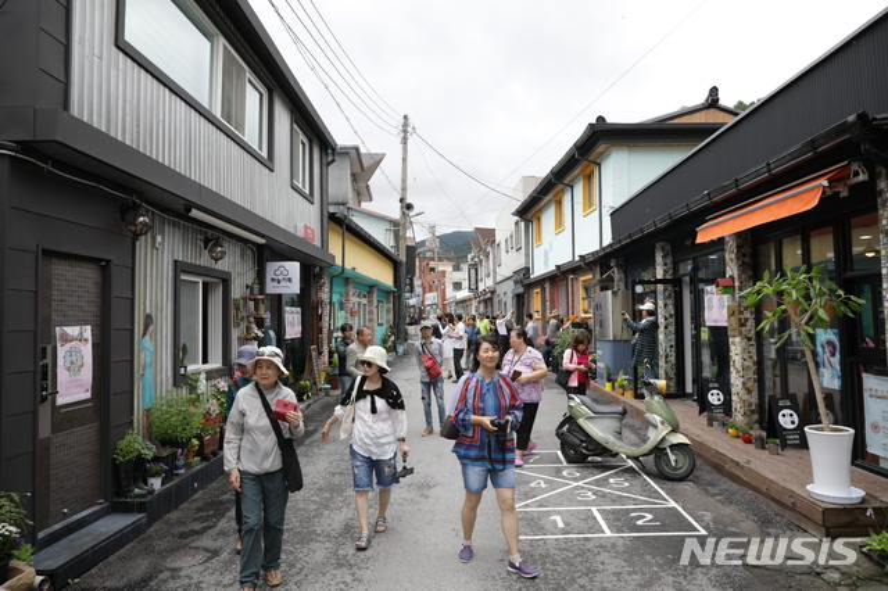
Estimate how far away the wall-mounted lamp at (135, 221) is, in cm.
562.9
